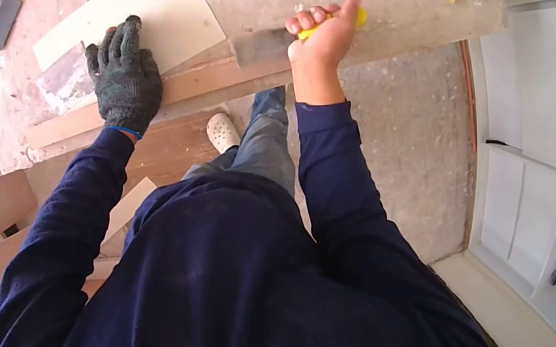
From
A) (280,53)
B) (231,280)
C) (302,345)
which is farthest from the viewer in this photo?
(280,53)

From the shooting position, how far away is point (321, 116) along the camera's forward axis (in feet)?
1.187

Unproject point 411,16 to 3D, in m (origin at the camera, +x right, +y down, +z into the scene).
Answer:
(0.252, -0.269, 0.445)

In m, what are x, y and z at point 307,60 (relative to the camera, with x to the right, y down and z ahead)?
(0.039, -0.141, 0.357)

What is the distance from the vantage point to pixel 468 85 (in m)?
1.341

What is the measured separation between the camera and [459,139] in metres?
1.431

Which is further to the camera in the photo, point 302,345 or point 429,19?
point 429,19

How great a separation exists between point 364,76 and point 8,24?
4.271 feet

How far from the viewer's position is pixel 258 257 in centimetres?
27.6

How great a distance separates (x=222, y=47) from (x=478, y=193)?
165.9 centimetres

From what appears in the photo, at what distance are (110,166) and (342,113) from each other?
296 mm

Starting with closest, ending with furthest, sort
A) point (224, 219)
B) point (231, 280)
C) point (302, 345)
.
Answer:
1. point (302, 345)
2. point (231, 280)
3. point (224, 219)

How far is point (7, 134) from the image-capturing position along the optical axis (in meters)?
0.410

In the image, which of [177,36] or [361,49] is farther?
[361,49]

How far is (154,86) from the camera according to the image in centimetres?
38.2

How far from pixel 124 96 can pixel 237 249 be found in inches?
10.16

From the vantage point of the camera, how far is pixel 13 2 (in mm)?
326

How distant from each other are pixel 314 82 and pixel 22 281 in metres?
0.398

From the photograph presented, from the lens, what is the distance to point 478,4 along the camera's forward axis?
0.450 metres

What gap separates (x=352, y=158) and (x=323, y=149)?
42 millimetres

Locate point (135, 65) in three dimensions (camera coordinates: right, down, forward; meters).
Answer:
(-0.196, -0.146, 0.359)

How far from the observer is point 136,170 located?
125.2 centimetres

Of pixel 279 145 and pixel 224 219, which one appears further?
pixel 279 145
